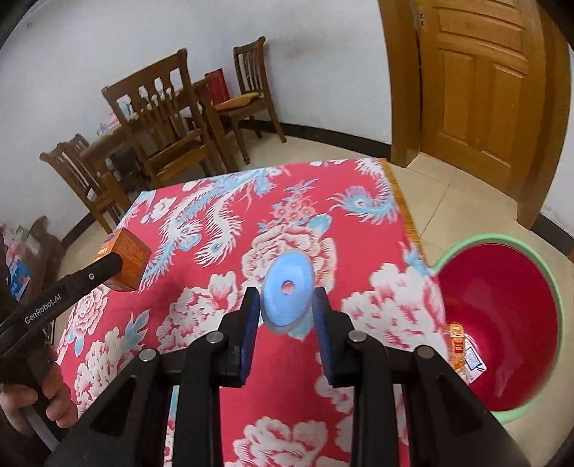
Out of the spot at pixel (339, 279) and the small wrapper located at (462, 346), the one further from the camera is the small wrapper located at (462, 346).
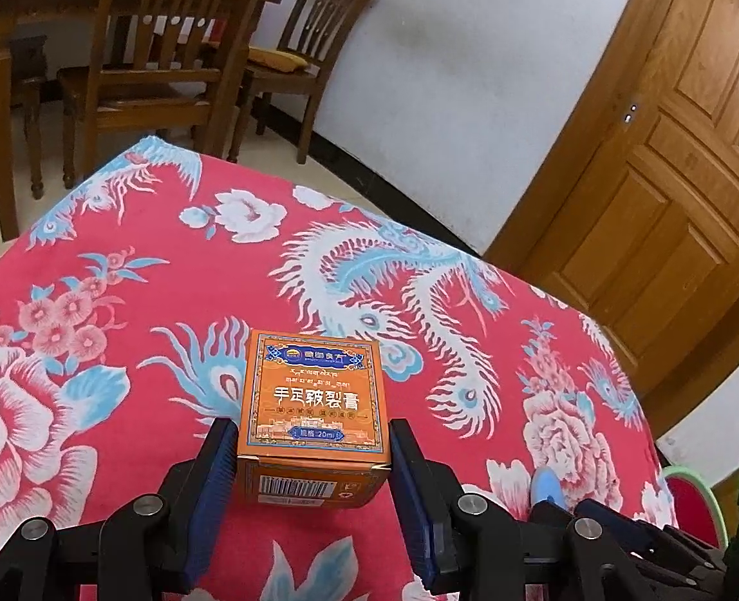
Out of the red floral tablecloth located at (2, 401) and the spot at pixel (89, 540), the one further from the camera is the red floral tablecloth located at (2, 401).
